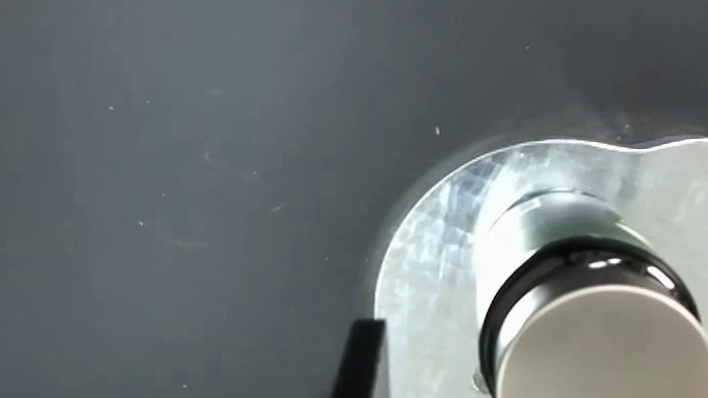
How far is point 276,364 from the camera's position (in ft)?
1.101

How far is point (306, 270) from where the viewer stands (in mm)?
326

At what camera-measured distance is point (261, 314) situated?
33.2cm

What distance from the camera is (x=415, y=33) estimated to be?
302 millimetres

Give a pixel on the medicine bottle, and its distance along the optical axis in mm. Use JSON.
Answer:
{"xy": [607, 389], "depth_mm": 172}

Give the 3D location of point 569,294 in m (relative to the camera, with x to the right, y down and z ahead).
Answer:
(0.051, 0.022, 0.171)

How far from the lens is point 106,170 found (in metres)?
0.331

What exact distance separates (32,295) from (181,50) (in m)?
0.128

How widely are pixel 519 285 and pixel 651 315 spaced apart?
4.0 cm

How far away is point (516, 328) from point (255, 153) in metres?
0.170

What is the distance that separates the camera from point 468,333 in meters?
0.299

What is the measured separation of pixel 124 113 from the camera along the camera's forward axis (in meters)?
0.326

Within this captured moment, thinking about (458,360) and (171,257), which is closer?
(458,360)

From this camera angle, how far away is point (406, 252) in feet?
0.976

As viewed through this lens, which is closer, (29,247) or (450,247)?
(450,247)

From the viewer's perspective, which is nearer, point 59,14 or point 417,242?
point 417,242

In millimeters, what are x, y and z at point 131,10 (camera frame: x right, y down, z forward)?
(-86, -73, 318)

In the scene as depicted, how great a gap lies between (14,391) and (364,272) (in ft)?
0.560

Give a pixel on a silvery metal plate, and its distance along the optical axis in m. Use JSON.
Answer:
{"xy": [440, 301], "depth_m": 0.298}
